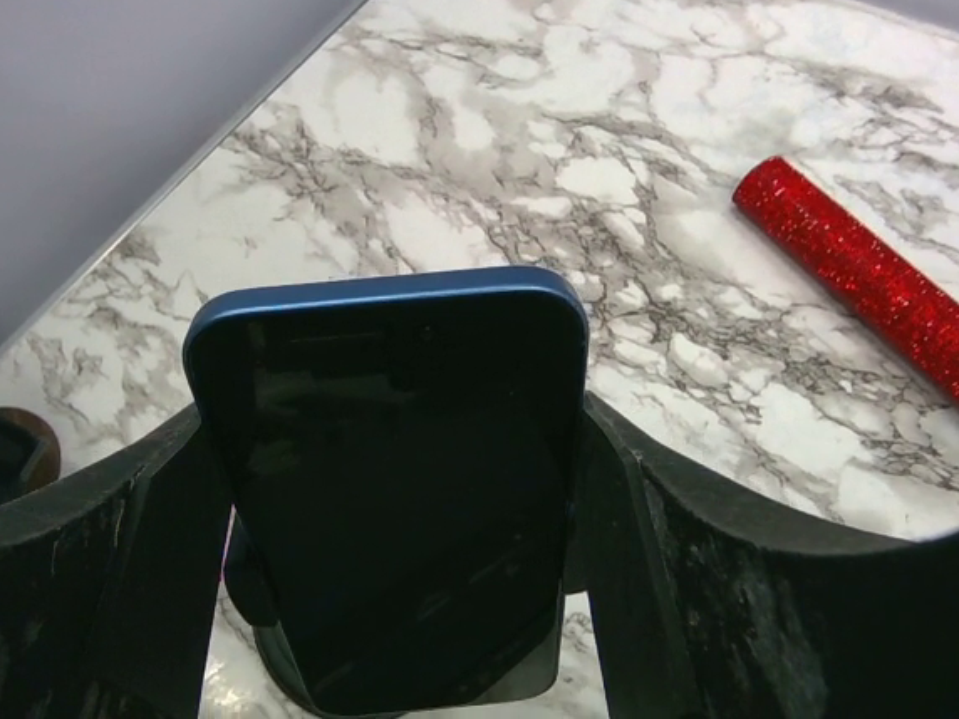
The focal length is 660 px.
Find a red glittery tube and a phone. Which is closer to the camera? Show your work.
Red glittery tube: pixel (857, 275), depth ≈ 37.6 cm
Phone: pixel (396, 535), depth ≈ 14.0 cm
Comparison: 14.0 < 37.6
Answer: phone
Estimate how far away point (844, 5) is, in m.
0.512
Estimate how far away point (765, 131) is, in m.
0.465
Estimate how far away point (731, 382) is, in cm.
38.6
